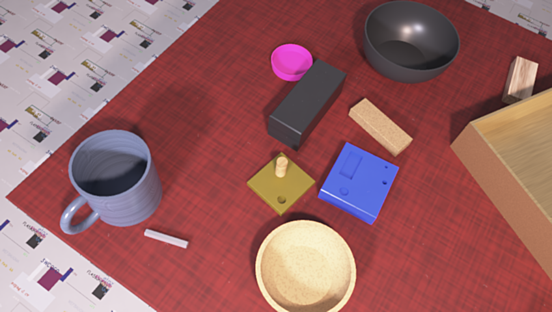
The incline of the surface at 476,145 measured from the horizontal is 90 deg.
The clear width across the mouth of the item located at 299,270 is 98 mm.
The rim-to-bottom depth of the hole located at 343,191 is 3 mm.
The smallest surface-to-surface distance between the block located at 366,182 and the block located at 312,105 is 49 mm.
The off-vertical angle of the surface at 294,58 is 90 deg.
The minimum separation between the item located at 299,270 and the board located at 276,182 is 29 mm.
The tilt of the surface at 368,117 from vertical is 89 deg.
